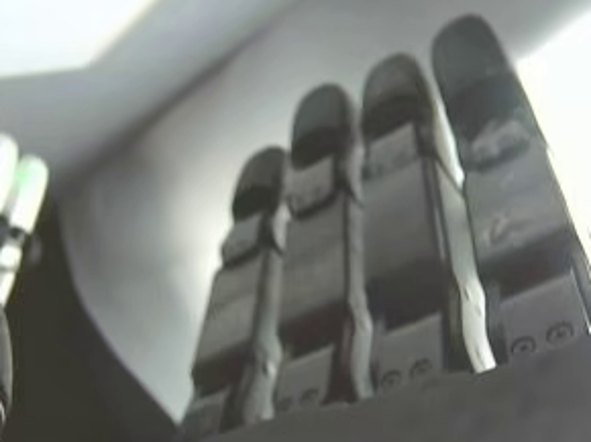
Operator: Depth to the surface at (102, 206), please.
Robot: Somewhere near 574 millimeters.
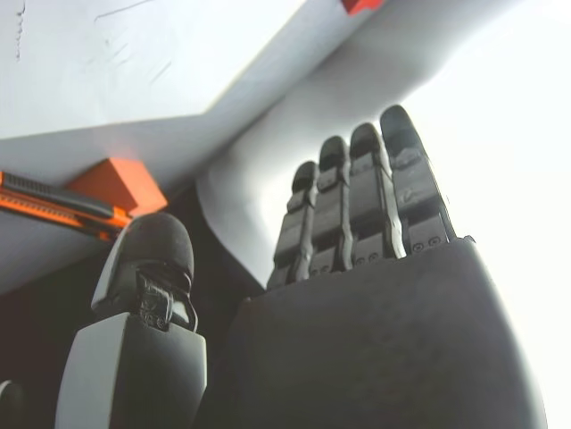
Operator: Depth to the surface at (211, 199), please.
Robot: Somewhere near 595 millimeters.
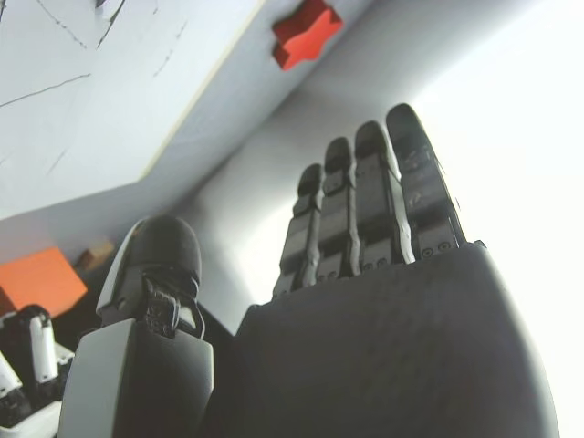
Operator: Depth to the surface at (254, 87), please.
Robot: Somewhere near 289 millimeters.
